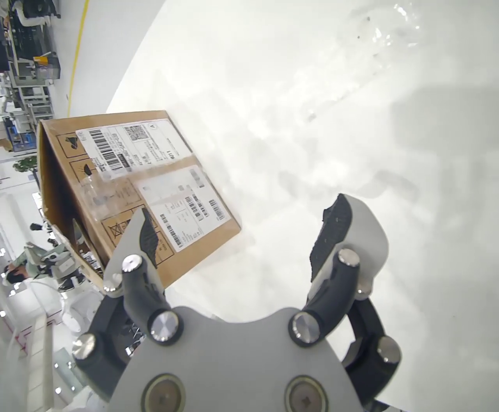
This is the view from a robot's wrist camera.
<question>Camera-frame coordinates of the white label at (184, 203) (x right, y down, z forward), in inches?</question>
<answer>(-3.0, 0.2, 9.8)</answer>
